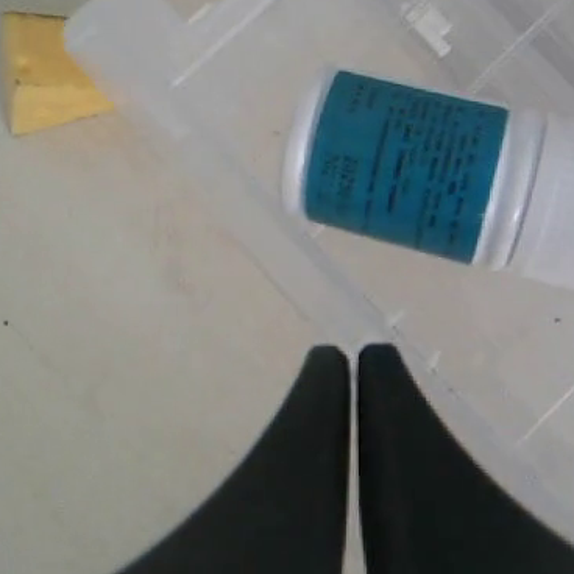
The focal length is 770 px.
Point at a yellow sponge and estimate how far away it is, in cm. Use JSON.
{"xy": [44, 70], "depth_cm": 31.7}
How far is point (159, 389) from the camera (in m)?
0.318
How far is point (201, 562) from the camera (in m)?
0.064
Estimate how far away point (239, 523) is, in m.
0.070
